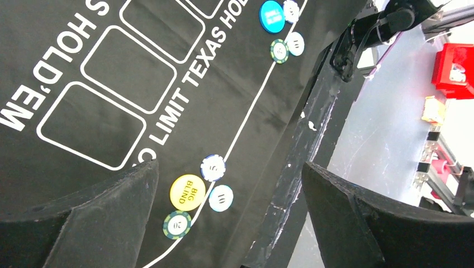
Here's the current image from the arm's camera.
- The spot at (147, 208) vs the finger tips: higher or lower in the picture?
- lower
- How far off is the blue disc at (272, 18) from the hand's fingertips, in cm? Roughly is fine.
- 33 centimetres
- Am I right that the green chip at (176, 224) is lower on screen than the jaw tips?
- yes
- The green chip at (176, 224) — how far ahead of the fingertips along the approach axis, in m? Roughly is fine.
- 0.04 metres
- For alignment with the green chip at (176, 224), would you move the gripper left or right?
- left
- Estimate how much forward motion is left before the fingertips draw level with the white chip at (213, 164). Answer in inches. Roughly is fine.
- 4 inches
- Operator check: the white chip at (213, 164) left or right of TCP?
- left
